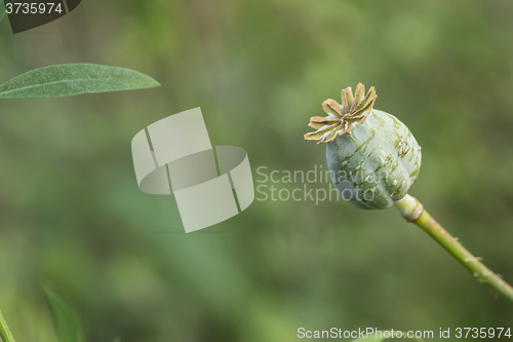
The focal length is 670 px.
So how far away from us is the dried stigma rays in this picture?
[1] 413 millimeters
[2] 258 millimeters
2
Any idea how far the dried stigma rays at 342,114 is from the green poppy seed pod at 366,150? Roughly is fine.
17 millimeters
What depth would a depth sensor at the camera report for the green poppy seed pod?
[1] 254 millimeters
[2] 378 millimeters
1
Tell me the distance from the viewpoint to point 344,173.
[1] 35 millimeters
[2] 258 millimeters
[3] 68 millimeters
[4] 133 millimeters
2
